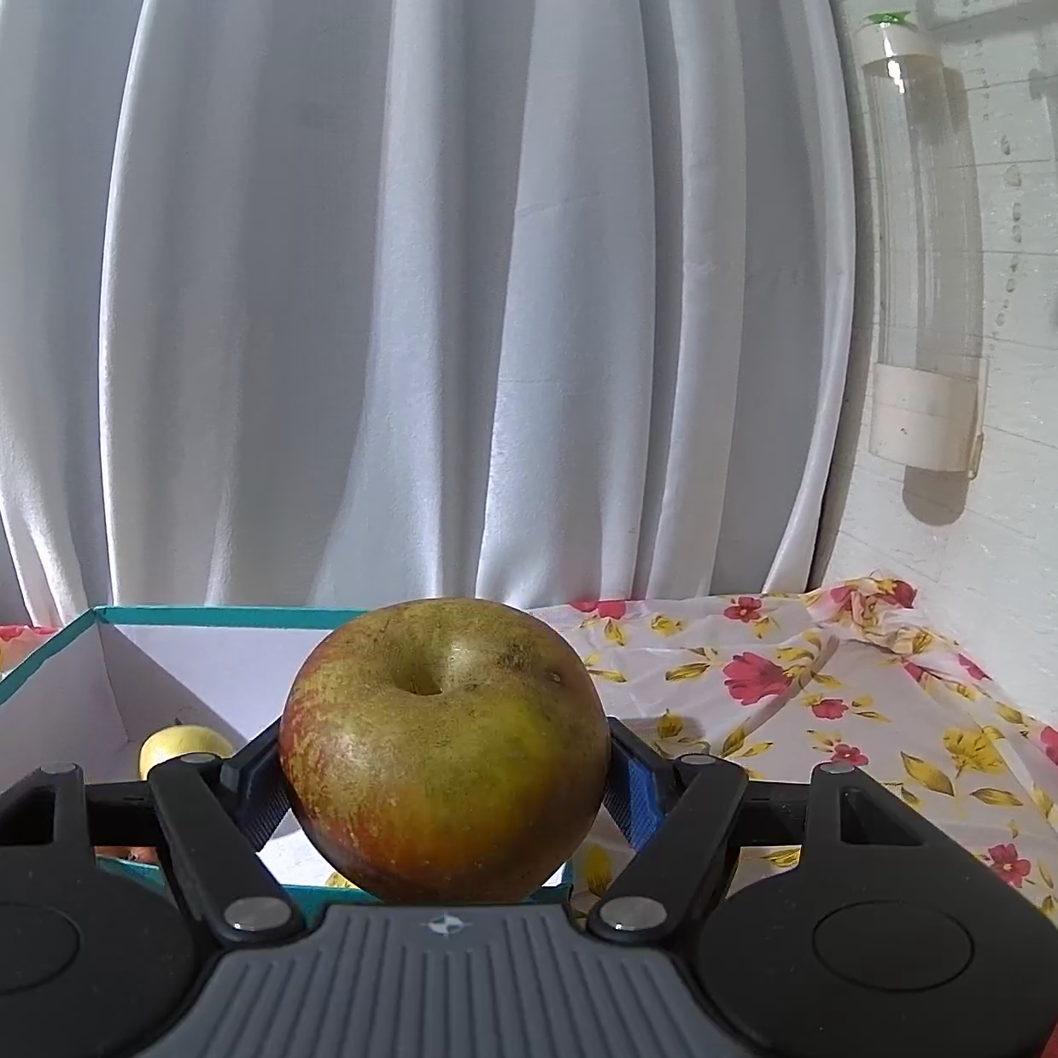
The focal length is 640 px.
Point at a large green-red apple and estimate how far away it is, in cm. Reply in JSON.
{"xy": [444, 752], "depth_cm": 9.6}
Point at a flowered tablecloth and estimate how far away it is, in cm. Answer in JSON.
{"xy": [822, 710], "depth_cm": 43.5}
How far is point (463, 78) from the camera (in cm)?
41.4
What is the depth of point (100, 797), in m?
0.08
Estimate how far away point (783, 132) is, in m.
0.45
